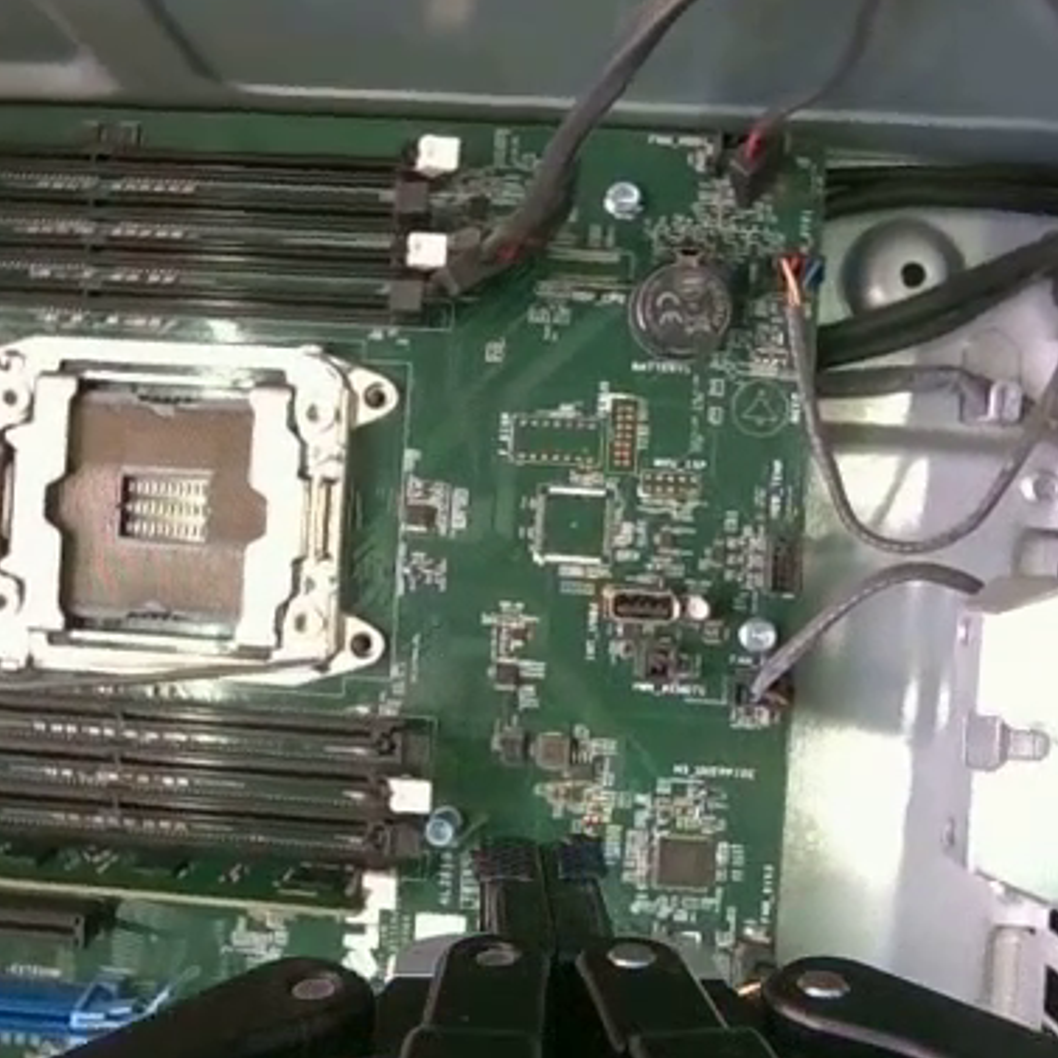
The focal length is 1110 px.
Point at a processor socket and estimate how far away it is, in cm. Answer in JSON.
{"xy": [158, 478], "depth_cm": 25.2}
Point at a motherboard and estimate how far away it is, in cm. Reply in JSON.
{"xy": [119, 576], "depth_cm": 25.2}
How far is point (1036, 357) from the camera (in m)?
0.262
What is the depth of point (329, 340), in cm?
25.1
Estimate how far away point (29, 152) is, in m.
0.251
